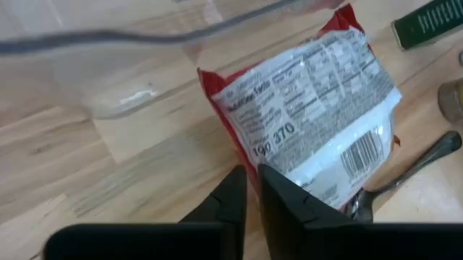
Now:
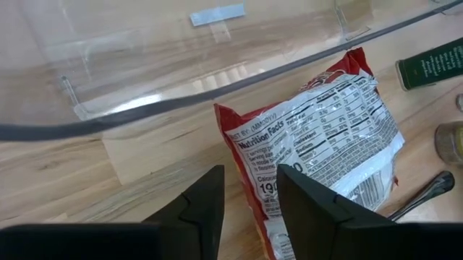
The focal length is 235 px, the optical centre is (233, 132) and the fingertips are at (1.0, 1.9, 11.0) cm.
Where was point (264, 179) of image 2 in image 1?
[256, 142]
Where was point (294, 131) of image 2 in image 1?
[282, 90]
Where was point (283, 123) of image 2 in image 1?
[270, 82]
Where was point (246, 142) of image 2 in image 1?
[232, 104]
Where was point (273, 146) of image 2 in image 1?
[260, 106]
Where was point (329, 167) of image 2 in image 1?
[322, 126]
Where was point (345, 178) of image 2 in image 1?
[340, 136]
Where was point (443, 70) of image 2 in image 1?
[441, 23]
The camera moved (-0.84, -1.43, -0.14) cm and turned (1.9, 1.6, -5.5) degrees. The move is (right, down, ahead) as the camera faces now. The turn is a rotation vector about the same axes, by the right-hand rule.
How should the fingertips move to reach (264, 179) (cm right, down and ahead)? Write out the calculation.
In image 1: (256, 142)
Lens distortion: small
Corrected for the turn = (256, 142) rotated by (-1.9, -1.6, 5.5) degrees = (248, 152)
Shift in y = 152 - 179 = -27 px
Pixels from centre = 152 - 132 = 20 px
Depth = (focal length * move down - pixels from centre * move ahead) / shift = (235 * (-1.43) - 20 * (-0.14)) / (-27) = (-336.05 - (-2.8)) / (-27) = -333.25 / (-27) = 12.3 cm
Right of the camera = (x - centre x) * depth / focal length = (264 - 233) * 12.3 / 235 = 1.6 cm
Down from the camera = (y - centre y) * depth / focal length = (179 - 132) * 12.3 / 235 = 2.5 cm
From the fingertips = (right, down, depth) - fingertips = (1.6, 2.5, 12.3) - (1.0, 1.9, 11.0) = (0.6, 0.6, 1.3) cm
Would closing now pinch that exact spot? maybe
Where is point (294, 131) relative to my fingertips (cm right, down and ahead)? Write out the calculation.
In image 1: (282, 90)
Lens distortion: small
Corrected for the turn = (282, 90) rotated by (-1.9, -1.6, 5.5) degrees = (278, 103)
Shift in y = 103 - 131 = -28 px
Pixels from centre = 103 - 132 = -29 px
Depth = (focal length * move down - pixels from centre * move ahead) / shift = (235 * (-1.43) - (-29) * (-0.14)) / (-28) = (-336.05 - 4.06) / (-28) = -340.11 / (-28) = 12.1 cm
Right of the camera = (x - centre x) * depth / focal length = (294 - 233) * 12.1 / 235 = 3.1 cm
Down from the camera = (y - centre y) * depth / focal length = (131 - 132) * 12.1 / 235 = -0.1 cm
From the fingertips = (right, down, depth) - fingertips = (3.1, -0.1, 12.1) - (1.0, 1.9, 11.0) = (2.1, -2.0, 1.1) cm
Would closing now pinch that exact spot? no
